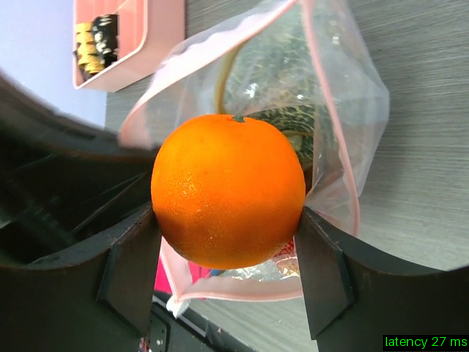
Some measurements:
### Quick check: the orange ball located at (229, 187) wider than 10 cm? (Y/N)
N.

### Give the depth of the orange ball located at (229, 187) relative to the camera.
11.3 cm.

